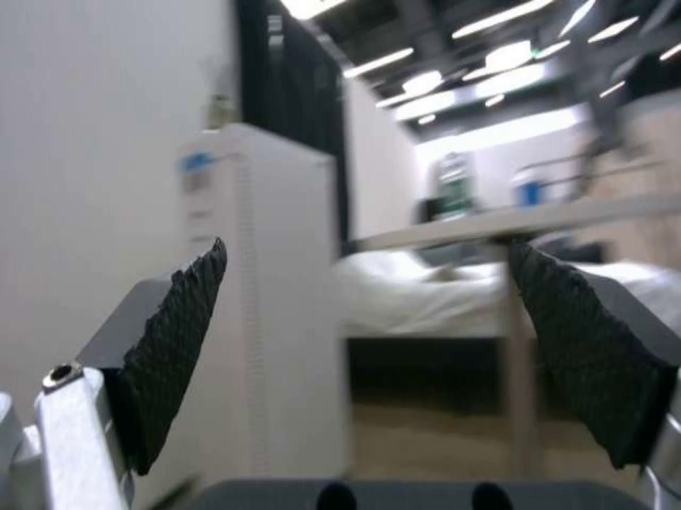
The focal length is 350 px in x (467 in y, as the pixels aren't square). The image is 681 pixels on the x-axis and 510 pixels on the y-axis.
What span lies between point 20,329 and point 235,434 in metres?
0.72

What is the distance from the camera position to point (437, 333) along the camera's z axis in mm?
1927

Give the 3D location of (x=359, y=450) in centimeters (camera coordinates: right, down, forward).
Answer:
(9.0, 72.8, 168.5)

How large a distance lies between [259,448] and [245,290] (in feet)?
1.30

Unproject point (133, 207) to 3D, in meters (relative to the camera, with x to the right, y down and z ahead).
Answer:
(-0.855, -0.142, 1.413)

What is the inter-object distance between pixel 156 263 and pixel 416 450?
4.443 ft

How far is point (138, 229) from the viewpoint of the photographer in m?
1.43

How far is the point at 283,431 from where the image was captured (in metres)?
1.24

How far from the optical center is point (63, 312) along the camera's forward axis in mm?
1172

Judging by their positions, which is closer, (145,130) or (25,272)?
(25,272)

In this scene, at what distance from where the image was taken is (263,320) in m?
1.18

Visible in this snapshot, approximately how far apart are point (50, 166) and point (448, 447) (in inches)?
71.64

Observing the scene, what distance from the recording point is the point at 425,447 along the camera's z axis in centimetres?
166.0

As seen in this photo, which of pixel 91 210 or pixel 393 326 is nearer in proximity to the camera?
pixel 91 210

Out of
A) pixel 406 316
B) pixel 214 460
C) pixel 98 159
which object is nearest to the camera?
pixel 214 460

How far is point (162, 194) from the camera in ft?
5.04

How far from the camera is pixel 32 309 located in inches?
43.11

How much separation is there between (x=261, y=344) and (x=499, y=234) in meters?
0.81

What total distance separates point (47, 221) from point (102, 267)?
0.21 m

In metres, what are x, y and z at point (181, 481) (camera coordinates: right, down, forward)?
(-0.503, 0.543, 1.084)

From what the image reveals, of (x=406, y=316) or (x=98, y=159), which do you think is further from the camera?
(x=406, y=316)

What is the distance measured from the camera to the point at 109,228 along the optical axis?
1.32 metres

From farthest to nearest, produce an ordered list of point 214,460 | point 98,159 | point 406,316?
point 406,316 > point 98,159 > point 214,460
